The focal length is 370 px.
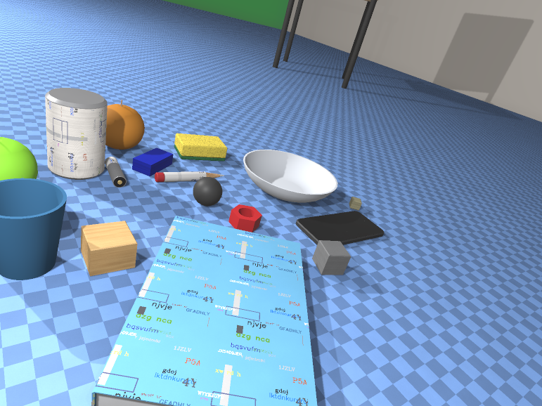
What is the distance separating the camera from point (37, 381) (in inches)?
10.50

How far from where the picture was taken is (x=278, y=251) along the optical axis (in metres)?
0.450

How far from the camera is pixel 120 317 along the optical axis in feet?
1.095

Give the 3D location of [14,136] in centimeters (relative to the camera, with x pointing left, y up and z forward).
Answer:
(40.6, 10.5, 57.5)

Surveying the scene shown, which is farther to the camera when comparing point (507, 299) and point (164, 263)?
point (507, 299)

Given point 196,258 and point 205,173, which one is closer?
point 196,258

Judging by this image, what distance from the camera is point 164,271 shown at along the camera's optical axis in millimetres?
368

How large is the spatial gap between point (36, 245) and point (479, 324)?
50.4 centimetres

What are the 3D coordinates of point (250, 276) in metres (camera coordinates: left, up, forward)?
(0.022, -0.079, 0.395)

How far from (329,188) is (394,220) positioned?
0.443 ft

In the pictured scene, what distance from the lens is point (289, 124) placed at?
1043 mm

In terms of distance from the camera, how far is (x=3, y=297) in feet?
1.050

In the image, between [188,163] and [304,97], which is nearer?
[188,163]

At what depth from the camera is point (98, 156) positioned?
1.690 feet

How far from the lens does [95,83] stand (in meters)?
0.918

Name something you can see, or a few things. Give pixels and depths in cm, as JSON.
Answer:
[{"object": "book", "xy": [214, 329], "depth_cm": 32.1}, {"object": "battery", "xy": [115, 172], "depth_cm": 52.3}, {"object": "marker", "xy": [183, 176], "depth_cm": 57.8}, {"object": "cube", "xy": [331, 257], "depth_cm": 45.4}]

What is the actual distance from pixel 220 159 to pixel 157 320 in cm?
42.2

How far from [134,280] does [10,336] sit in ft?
0.370
